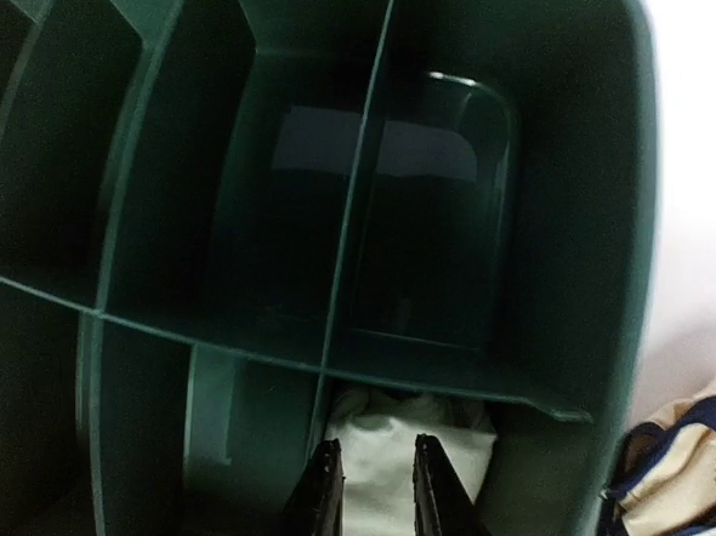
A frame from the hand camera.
**Question:** Keeping the plain cream-white underwear roll at column 401, row 439 where it is, which way must the green tray at column 607, row 136 be moved to reach it, right or left?
**Answer:** left

**Question:** Which vertical image direction gets the gripper lined up with the green tray at column 607, row 136?
**Answer:** up

**Question:** Take the plain cream-white underwear roll at column 401, row 439 as the reference point: in the frame, is the green tray at column 607, row 136 up or down from it?
**Answer:** up

